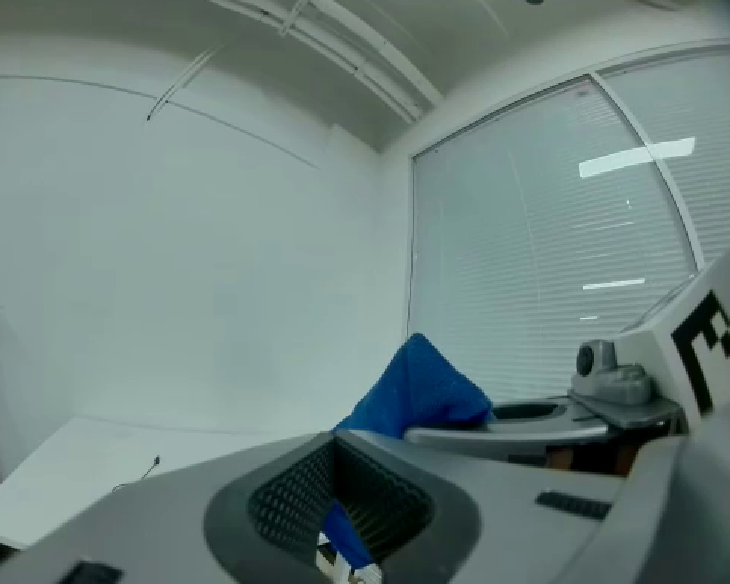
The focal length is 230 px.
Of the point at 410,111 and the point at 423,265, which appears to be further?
the point at 410,111

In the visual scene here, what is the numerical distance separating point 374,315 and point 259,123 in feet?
4.120

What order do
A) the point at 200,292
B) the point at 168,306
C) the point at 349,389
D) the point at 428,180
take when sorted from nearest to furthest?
the point at 168,306, the point at 200,292, the point at 349,389, the point at 428,180

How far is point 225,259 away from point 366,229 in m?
0.881

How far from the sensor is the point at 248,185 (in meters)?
0.951

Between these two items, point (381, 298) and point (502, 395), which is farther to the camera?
point (381, 298)

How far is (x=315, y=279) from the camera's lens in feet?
3.662

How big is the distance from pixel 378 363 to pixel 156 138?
1.521 meters

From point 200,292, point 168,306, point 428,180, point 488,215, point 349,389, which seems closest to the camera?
point 168,306

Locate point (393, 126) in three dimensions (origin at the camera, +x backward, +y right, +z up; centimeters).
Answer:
(-169.9, 26.3, 136.1)

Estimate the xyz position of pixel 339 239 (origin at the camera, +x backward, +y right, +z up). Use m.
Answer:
(-1.275, -0.141, 0.296)

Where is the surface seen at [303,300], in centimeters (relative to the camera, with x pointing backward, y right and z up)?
(-105.0, -29.2, -3.7)

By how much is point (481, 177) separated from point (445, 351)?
2.883ft

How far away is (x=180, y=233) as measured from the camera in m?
0.717

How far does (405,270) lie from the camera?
1220 mm

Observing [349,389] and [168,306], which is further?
[349,389]

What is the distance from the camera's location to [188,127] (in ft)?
2.515

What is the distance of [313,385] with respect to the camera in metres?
1.001

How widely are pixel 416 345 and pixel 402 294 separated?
107.9cm

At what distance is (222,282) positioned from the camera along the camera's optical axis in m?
0.808

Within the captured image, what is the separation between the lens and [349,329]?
1212 millimetres

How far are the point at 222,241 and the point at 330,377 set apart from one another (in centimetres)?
80.6

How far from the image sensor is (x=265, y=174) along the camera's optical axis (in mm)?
1020
